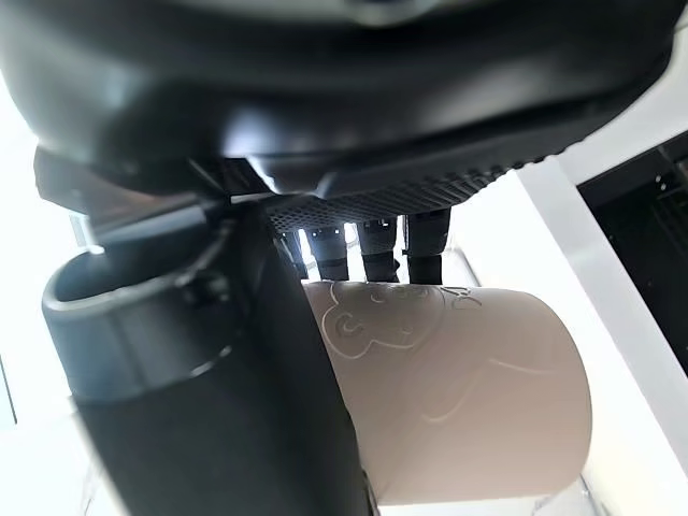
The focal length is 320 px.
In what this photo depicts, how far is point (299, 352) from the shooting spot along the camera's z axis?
64 mm

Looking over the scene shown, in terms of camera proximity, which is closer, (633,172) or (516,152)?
(516,152)

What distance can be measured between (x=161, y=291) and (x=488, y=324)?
0.091m

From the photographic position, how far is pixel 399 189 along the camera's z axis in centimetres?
8.2

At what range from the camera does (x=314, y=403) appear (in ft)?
0.211

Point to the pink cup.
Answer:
(452,392)

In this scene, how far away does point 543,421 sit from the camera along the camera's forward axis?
9.3 centimetres

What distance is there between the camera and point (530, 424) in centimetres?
9.2

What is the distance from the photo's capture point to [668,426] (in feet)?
0.946

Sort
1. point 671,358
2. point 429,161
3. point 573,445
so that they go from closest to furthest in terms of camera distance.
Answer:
point 429,161
point 573,445
point 671,358

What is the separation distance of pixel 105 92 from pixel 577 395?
130mm

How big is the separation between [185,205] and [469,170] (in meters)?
0.053

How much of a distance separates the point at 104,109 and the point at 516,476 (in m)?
0.120

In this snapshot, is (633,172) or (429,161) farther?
(633,172)

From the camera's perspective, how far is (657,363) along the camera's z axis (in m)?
0.291

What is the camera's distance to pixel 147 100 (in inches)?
1.69

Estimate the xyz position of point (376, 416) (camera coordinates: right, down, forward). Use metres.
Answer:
(0.009, 0.038, 0.085)

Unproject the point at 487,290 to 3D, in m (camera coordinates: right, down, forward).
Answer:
(0.050, 0.007, 0.112)
